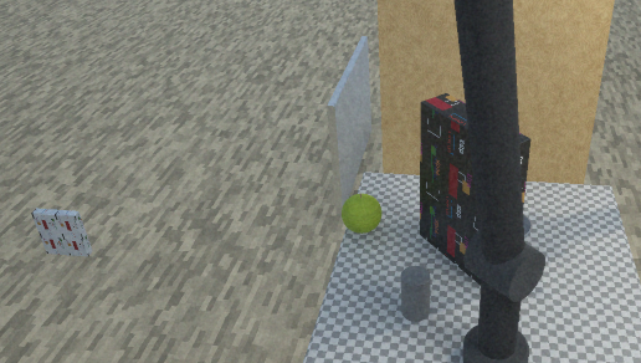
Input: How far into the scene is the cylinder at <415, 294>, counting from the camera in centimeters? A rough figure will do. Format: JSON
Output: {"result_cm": 95}
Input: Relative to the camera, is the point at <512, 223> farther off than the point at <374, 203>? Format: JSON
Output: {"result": false}
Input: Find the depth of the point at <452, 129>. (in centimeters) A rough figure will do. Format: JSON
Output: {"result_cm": 95}
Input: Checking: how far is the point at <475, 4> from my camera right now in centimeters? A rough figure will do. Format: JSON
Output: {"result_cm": 54}
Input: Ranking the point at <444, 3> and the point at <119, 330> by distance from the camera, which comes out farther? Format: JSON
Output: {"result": "point at <119, 330>"}
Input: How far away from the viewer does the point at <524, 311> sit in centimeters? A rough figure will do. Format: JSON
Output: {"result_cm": 98}
